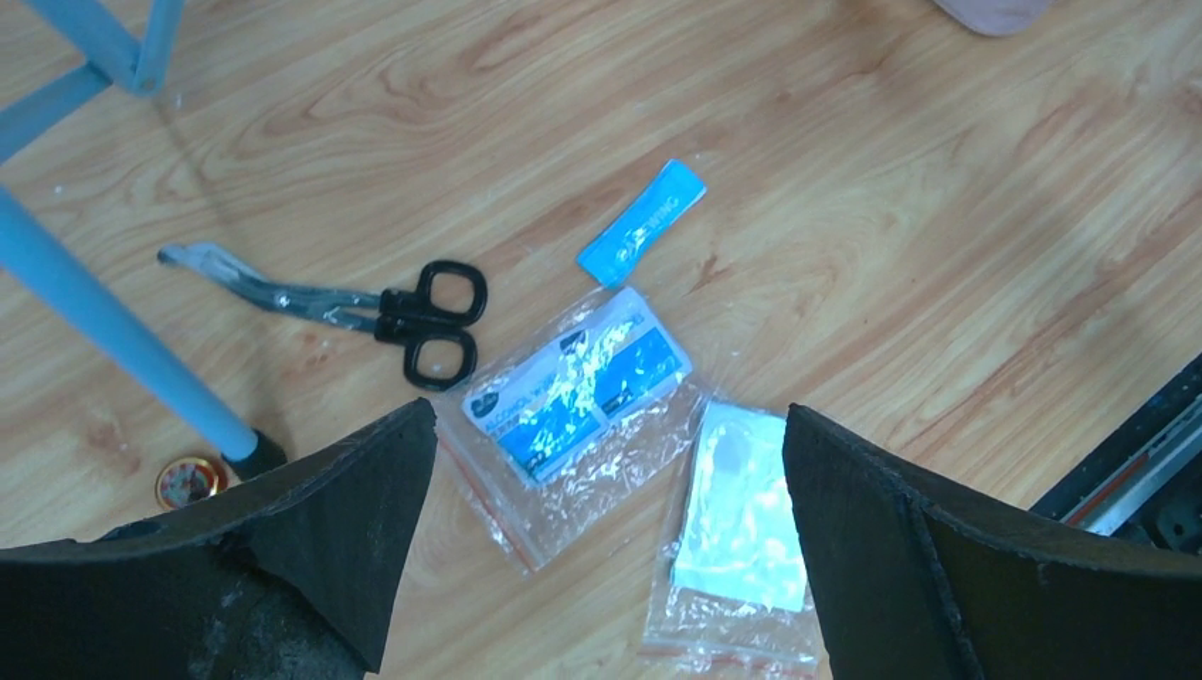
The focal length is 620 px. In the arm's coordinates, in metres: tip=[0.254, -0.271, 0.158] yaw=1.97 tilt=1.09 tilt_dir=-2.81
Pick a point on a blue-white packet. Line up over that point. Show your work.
Blue-white packet: at (611, 255)
Where the gripper would land: (563, 439)
Gap right in the picture ≈ 0.021 m
Gap up in the picture ≈ 0.092 m
Picture right, in the arm's axes = (cos(yaw), sin(yaw)) = (cos(1.97), sin(1.97)) = (-0.389, 0.921)
Picture up, in the arm's axes = (-sin(yaw), cos(yaw)) = (-0.921, -0.389)
Move = gap right · picture right + gap up · picture up = 0.021 · (-0.389, 0.921) + 0.092 · (-0.921, -0.389) = (-0.093, -0.016) m
Goal = tip + move = (0.254, -0.271) + (-0.093, -0.016) = (0.161, -0.287) m
Distance to move = √((-0.093)² + (-0.016)²) = 0.094 m
Lined up to begin with (within 0.02 m)? 0.094 ≥ 0.02, so no
